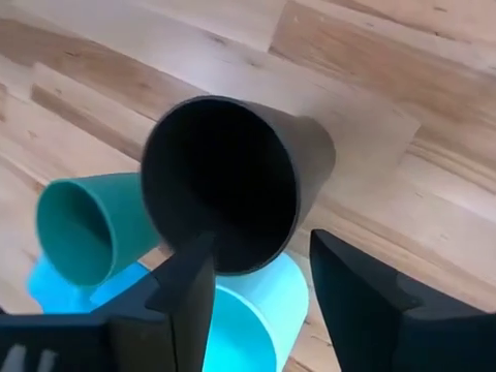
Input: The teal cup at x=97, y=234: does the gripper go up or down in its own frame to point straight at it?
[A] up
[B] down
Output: B
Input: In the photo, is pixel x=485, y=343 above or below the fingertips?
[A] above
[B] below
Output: B
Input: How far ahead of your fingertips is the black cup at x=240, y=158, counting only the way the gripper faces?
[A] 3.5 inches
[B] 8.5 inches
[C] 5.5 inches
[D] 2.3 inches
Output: C
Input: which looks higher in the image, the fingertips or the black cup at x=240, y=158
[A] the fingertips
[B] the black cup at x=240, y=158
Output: B
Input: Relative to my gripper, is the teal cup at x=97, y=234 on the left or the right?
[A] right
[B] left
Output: B
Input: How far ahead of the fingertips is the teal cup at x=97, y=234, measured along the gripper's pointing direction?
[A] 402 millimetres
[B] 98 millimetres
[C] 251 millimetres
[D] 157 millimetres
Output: D
